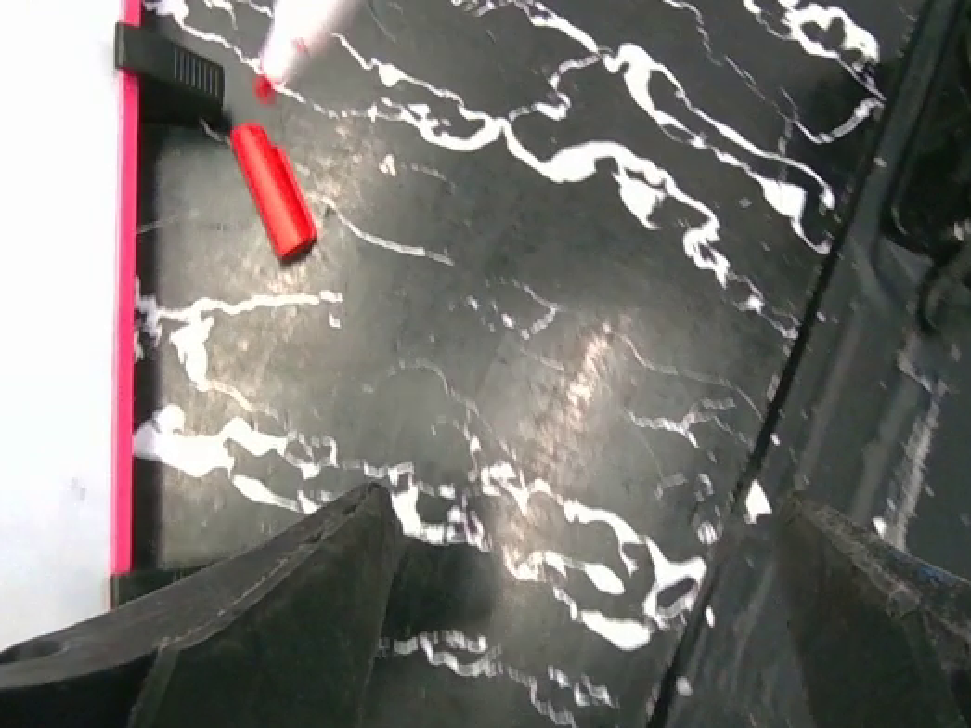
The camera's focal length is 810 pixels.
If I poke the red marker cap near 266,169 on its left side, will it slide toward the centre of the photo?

Yes

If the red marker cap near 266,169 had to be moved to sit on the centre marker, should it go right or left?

Right

